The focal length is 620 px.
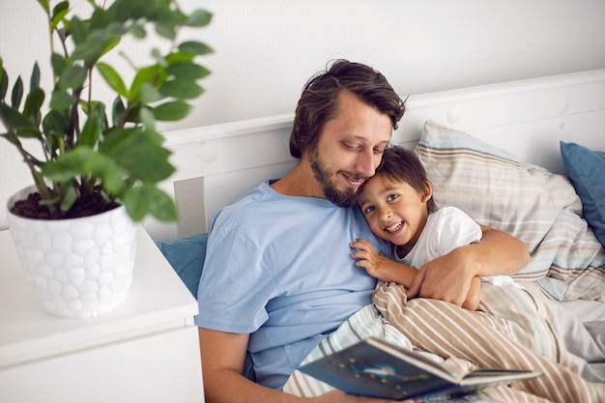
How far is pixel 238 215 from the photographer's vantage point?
1380 millimetres

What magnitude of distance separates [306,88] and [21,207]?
0.79 meters

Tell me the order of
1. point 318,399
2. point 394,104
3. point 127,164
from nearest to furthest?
point 127,164
point 318,399
point 394,104

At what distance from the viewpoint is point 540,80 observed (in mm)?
2047

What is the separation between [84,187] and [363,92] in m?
0.73

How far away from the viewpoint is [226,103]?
1.66m

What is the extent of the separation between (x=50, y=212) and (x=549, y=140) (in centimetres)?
170

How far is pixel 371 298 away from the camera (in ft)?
4.80

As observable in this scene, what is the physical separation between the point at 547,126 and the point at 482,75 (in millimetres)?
284

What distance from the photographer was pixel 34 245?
94cm

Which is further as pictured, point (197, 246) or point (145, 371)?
point (197, 246)

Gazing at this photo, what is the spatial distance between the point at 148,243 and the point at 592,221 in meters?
1.32

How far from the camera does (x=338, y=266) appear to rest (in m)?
1.45

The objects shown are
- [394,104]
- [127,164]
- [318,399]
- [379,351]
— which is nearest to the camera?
[127,164]

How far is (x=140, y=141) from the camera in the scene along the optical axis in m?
0.78

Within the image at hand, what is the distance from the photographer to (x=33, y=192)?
105 cm

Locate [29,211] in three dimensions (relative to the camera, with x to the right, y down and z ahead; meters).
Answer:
(-0.42, 0.02, 0.97)

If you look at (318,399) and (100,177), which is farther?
(318,399)

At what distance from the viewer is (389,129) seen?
1516 millimetres

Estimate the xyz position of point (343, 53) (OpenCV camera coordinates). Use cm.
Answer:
(12, -42, 178)

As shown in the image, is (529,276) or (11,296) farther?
(529,276)

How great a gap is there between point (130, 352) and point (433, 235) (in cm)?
81

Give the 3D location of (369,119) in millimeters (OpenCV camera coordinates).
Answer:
(158, -193, 1465)
